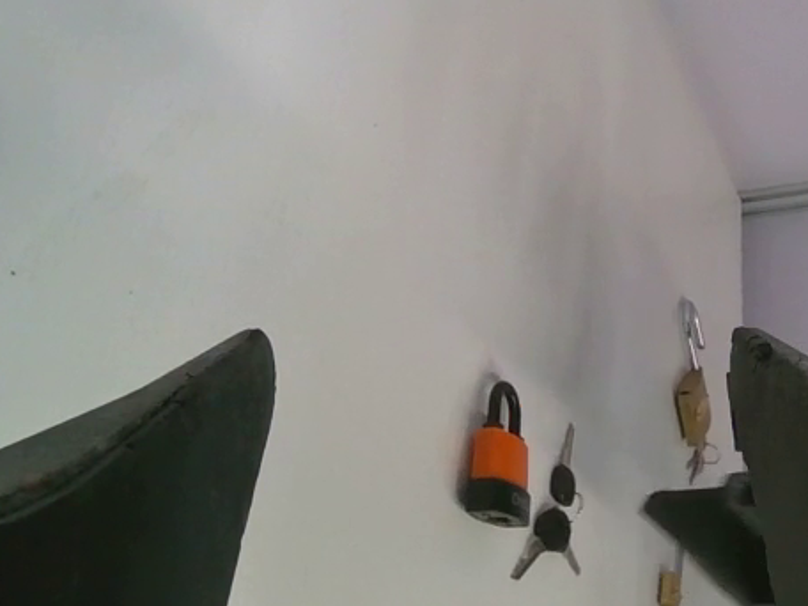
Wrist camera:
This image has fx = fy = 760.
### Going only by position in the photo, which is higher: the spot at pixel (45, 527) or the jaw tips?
The jaw tips are higher in the photo.

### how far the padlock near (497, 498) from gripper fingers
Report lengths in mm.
239 mm in a straight line.

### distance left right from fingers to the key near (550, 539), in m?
Just about 0.026 m right.

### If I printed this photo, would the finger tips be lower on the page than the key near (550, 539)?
No.

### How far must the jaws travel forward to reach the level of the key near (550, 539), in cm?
About 7.2 cm.

